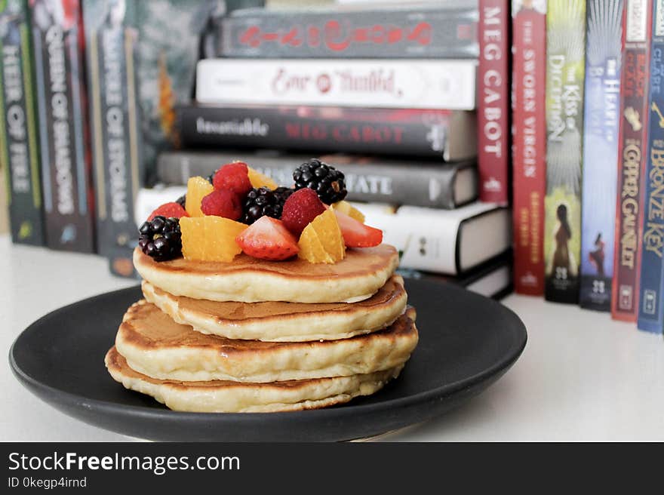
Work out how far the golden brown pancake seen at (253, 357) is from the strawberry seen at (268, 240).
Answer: 0.06 m.
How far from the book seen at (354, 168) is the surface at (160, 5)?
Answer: 0.17 m.
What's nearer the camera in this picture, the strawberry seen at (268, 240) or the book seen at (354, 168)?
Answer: The strawberry.
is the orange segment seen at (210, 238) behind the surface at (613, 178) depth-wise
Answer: Nope.
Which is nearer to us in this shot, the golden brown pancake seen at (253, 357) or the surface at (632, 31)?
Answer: The golden brown pancake seen at (253, 357).
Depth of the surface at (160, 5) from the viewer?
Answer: 0.89 m.
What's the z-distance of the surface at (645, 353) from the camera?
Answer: 0.73 m.
